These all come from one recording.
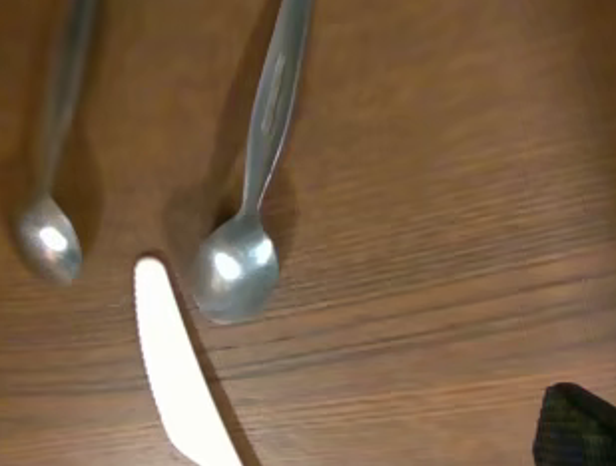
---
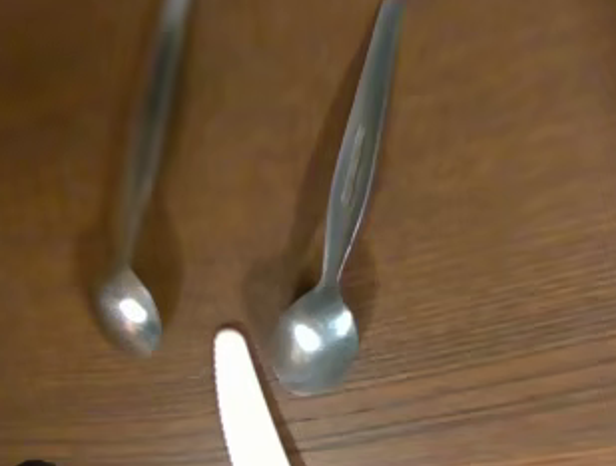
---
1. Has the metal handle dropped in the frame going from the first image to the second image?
Yes
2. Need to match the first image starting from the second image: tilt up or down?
Down
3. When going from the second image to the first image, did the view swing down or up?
Down
